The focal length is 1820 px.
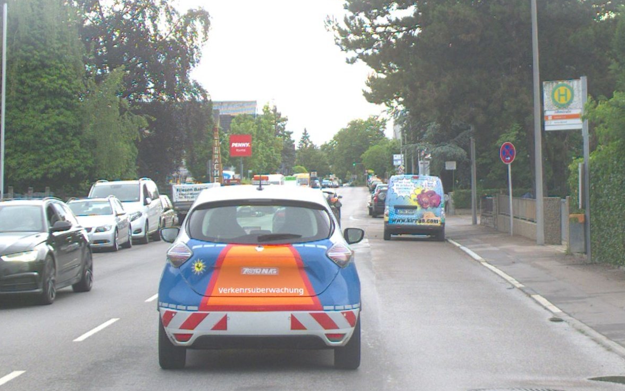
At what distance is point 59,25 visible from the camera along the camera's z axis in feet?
207

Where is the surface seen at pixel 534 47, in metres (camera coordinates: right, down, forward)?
(6.60, -4.36, 54.18)

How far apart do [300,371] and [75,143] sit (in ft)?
159

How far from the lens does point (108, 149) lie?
63461 millimetres

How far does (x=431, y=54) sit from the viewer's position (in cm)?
5477

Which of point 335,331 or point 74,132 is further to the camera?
point 74,132

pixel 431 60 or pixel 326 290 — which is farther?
pixel 431 60

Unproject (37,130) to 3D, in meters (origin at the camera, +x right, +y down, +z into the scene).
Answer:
(-9.34, -2.18, 61.91)

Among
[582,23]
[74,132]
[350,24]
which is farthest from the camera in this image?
[74,132]

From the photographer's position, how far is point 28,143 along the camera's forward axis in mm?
62114

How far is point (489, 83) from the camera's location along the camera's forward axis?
5406 cm

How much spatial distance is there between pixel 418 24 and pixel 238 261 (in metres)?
41.7

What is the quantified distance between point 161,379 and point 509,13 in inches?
1594

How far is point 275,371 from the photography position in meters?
14.9

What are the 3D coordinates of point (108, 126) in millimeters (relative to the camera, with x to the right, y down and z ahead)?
(-7100, -2376, 63568)

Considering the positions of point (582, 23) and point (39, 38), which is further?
point (39, 38)

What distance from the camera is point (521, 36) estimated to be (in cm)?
5576

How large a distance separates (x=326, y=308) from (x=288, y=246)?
22.9 inches

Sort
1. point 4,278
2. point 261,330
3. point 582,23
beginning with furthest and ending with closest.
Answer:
point 582,23
point 4,278
point 261,330

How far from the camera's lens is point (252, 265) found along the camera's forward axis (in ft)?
47.1

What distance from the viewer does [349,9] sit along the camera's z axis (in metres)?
57.3

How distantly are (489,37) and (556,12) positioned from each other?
322cm

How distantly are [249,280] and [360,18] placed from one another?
142ft
